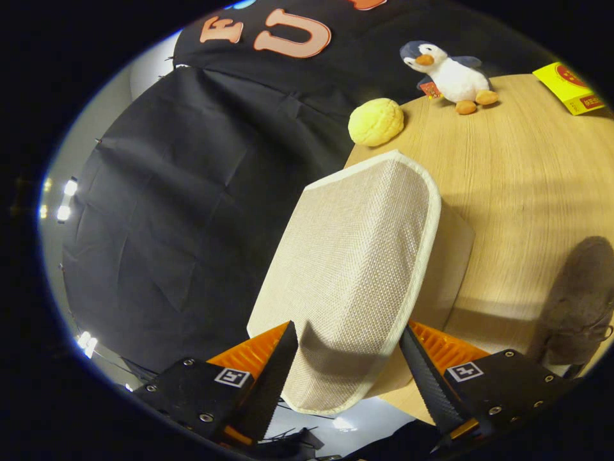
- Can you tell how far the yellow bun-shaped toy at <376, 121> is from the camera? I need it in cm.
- 45 centimeters
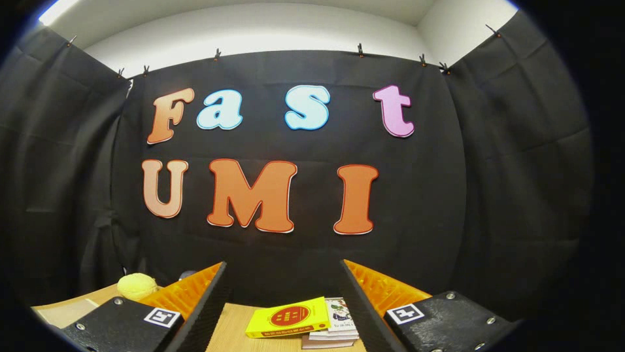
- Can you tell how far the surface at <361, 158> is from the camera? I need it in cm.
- 87 centimeters
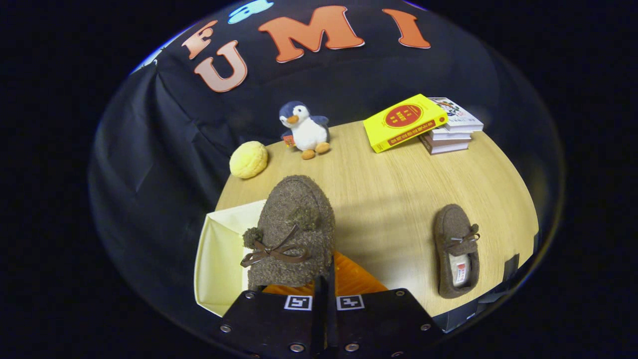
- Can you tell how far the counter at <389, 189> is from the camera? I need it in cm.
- 38 centimeters
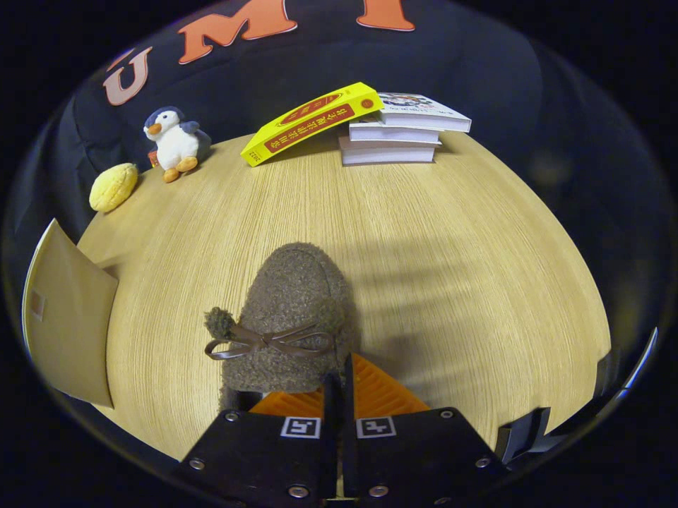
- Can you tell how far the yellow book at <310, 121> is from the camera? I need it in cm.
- 31 centimeters
